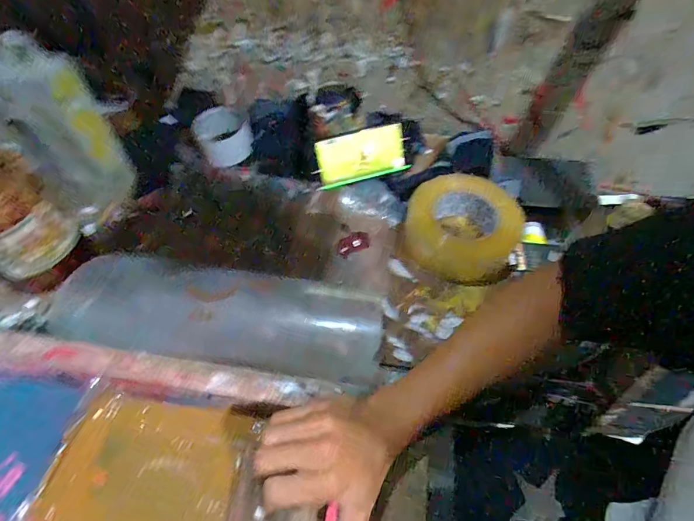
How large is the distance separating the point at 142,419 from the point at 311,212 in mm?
315

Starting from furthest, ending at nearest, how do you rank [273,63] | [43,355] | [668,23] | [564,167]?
[564,167] > [273,63] > [668,23] > [43,355]

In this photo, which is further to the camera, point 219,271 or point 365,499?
point 219,271

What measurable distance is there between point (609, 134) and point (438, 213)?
0.314 m

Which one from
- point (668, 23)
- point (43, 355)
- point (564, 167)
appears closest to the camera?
point (43, 355)

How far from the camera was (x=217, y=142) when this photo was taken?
62.8 centimetres

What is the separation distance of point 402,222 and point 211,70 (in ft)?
1.210

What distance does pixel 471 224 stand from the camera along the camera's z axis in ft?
1.802

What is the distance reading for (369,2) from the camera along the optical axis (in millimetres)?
491

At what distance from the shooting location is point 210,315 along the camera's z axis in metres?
0.425

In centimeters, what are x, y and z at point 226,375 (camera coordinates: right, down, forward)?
(-11.7, 11.1, 38.5)

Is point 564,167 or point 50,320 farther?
point 564,167

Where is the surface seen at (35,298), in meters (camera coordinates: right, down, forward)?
(-0.374, 0.046, 0.477)

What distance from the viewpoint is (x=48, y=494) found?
35.5cm

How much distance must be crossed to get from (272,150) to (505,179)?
1.276 feet

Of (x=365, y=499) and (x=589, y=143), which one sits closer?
(x=365, y=499)

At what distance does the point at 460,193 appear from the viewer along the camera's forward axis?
1.758 ft

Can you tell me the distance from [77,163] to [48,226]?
9.7cm

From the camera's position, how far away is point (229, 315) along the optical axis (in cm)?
42.9

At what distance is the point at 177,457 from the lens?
1.259ft

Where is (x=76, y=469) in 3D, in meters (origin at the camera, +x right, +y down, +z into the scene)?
(-0.251, 0.194, 0.368)

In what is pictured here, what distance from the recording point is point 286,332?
441mm

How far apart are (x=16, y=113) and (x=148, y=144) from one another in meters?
0.179
